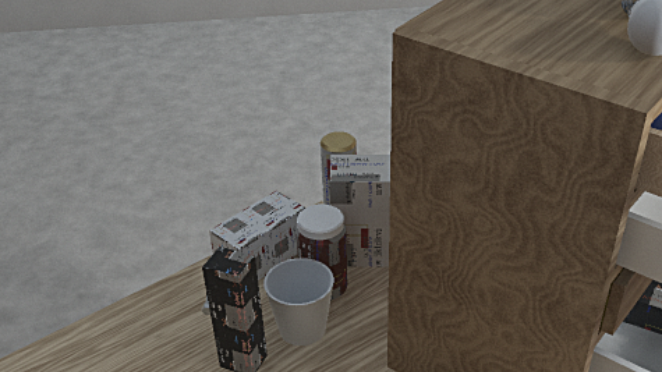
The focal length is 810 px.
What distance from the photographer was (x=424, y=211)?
32.24 inches

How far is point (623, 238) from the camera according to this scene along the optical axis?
27.99 inches

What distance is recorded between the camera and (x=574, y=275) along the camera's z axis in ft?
2.40

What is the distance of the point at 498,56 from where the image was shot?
2.273 ft

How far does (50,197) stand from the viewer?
8.021ft

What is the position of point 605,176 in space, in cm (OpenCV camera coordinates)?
(22.6, -0.8, 66.0)

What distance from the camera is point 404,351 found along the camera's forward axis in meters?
0.96

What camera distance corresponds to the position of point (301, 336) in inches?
40.03

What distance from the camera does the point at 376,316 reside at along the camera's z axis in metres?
1.07

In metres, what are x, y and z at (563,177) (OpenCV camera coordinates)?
(0.199, -0.007, 0.688)

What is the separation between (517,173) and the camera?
0.72 meters
